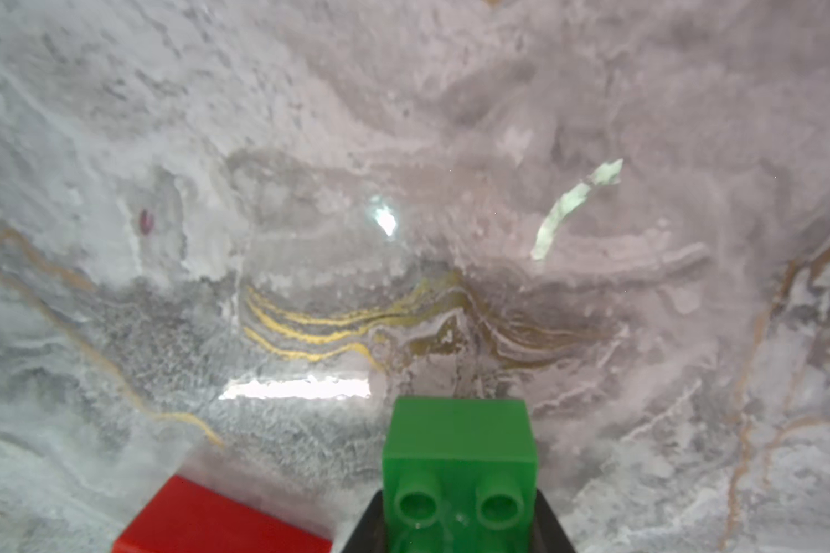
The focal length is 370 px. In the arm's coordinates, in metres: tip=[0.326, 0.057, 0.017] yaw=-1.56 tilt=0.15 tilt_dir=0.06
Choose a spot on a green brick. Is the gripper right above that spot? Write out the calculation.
Green brick: pixel (459, 449)
Where the gripper would land: (455, 511)
Gap right in the picture ≈ 0.000 m
Gap up in the picture ≈ 0.028 m
Picture right, in the arm's axes = (cos(yaw), sin(yaw)) = (cos(-1.56), sin(-1.56)) = (0.011, -1.000)
Picture up, in the arm's axes = (-sin(yaw), cos(yaw)) = (1.000, 0.011)
Move = gap right * picture right + gap up * picture up = 0.000 * (0.011, -1.000) + 0.028 * (1.000, 0.011) = (0.028, 0.000) m
Target = tip + move = (0.326, 0.057) + (0.028, 0.000) = (0.354, 0.057) m
Distance to move = sqrt(0.028^2 + 0.000^2) = 0.028 m
Lined up (within 0.02 m)? 0.028 >= 0.02, so no
